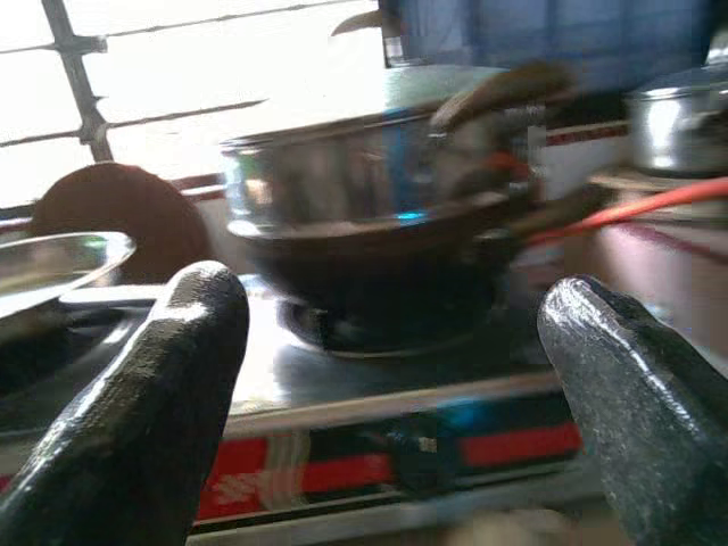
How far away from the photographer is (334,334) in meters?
0.323

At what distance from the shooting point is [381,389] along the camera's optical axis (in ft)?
0.895

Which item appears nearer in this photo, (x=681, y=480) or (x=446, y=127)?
(x=681, y=480)

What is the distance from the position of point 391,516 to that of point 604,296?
9.23 inches

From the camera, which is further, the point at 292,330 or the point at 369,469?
the point at 292,330

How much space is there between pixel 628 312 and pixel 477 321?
24.5 centimetres

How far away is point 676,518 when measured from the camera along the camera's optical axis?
0.061 meters

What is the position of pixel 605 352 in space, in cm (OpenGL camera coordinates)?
(4.0, -1.3, -7.6)

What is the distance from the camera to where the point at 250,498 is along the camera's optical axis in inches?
10.42

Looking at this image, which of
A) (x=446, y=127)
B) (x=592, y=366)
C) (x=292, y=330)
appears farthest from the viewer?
(x=292, y=330)

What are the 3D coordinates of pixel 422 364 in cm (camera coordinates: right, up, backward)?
(3.4, -5.7, -28.6)

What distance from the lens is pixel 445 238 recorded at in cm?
27.8

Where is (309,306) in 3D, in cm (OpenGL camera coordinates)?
(-4.4, -2.5, -34.6)

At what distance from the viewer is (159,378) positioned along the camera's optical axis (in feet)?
0.204

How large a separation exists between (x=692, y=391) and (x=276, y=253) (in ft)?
0.838

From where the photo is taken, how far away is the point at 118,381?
2.38 inches

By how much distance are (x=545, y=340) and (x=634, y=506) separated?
1.53 inches

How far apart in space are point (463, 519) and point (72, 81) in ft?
3.008

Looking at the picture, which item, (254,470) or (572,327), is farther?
(254,470)

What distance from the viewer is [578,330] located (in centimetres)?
8.5

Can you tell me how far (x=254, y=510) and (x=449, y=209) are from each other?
209 mm

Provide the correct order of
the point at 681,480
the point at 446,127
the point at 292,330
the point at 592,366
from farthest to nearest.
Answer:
the point at 292,330 → the point at 446,127 → the point at 592,366 → the point at 681,480

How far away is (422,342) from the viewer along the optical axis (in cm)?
30.2
